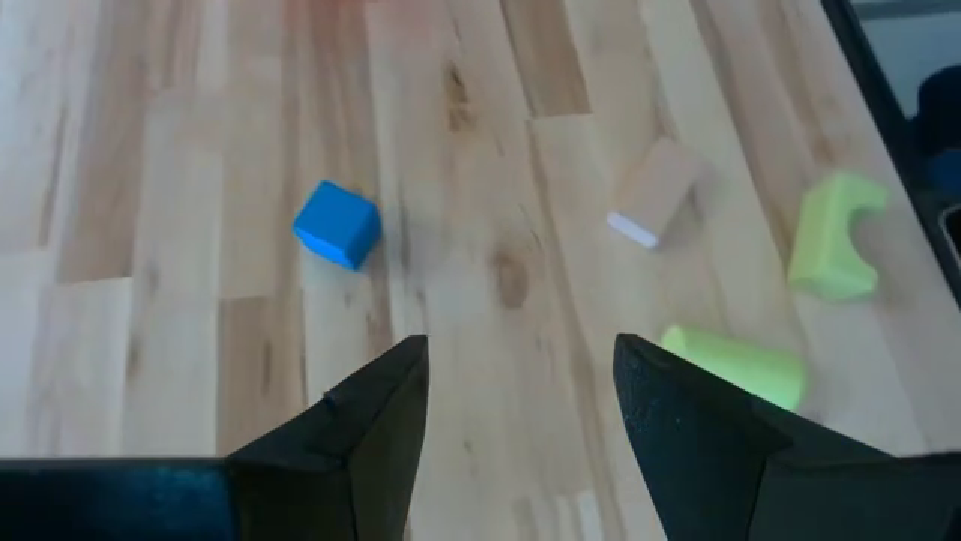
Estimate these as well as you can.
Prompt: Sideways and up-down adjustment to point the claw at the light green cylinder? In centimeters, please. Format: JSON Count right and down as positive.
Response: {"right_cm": 13, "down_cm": 7}

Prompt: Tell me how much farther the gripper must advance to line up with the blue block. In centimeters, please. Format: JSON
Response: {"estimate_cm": 13}

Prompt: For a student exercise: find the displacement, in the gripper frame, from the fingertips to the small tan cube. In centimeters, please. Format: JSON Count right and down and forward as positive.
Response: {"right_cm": 9, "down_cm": -1, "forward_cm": 18}

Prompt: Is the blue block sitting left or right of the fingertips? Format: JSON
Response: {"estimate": "left"}

